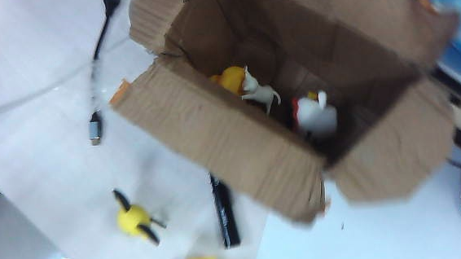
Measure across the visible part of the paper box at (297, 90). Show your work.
Physical size: about 24.8 cm
Edge pixels: (133, 83), (444, 97)
Apparent size = sqrt((444 - 133)^2 + (97 - 83)^2) = 311 px
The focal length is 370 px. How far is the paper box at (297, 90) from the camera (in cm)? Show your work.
Distance from the camera = focal length * physical size / apparent size = 370 * 24.8 / 311 = 29.5 cm
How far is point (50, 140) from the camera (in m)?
0.434
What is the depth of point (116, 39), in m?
0.471
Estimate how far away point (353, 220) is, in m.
0.401
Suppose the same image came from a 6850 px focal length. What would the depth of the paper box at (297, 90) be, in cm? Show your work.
Distance from the camera = focal length * physical size / apparent size = 6850 * 24.8 / 311 = 546.2 cm
